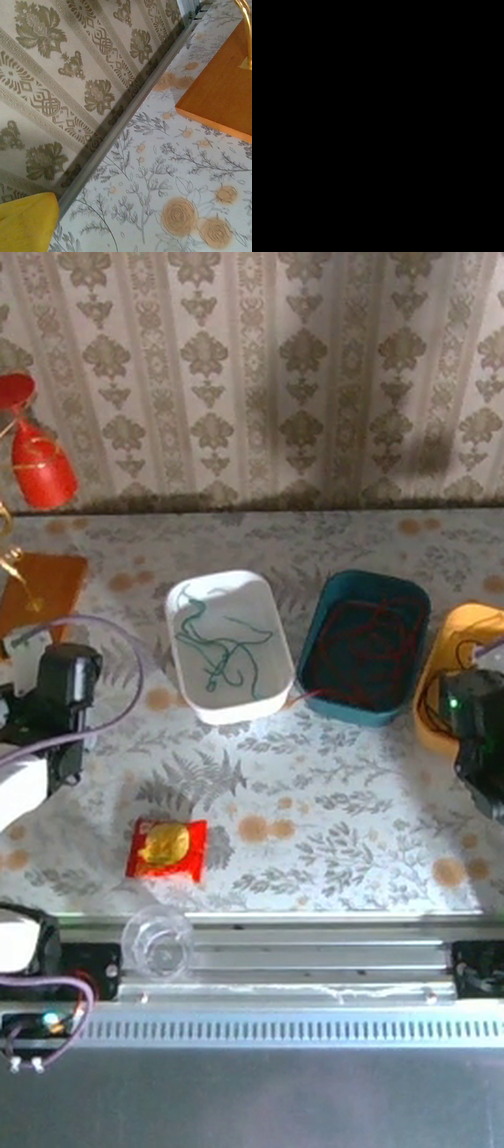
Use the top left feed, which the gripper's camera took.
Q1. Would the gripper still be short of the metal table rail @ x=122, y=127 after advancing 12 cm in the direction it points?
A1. Yes.

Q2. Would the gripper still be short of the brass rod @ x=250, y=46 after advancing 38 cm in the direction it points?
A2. No.

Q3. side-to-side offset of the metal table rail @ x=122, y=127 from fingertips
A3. For the fingers to line up with the metal table rail @ x=122, y=127, the hand should shift 5.5 cm to the left.

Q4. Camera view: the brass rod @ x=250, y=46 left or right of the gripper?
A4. The lateral correction needed for the brass rod @ x=250, y=46 is to the right.

